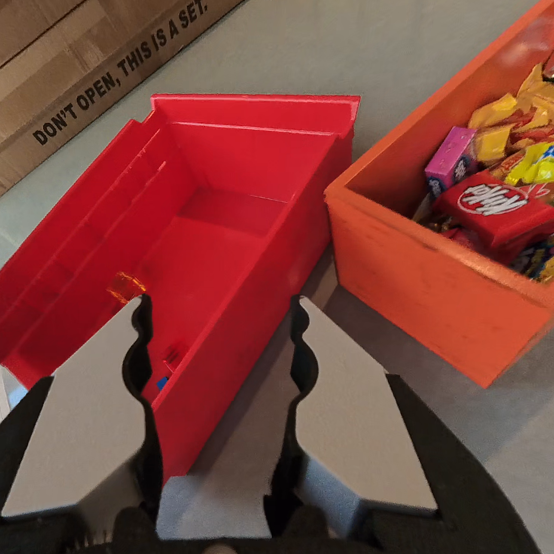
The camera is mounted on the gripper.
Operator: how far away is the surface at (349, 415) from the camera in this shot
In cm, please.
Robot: approx. 7.9 cm
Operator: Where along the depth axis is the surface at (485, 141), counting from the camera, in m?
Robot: approx. 0.273 m
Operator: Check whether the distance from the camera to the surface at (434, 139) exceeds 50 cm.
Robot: no
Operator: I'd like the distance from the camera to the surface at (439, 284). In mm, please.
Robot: approx. 197 mm
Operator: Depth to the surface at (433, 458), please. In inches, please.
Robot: approx. 2.8 in
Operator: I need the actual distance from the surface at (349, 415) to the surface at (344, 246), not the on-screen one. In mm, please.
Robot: approx. 179 mm
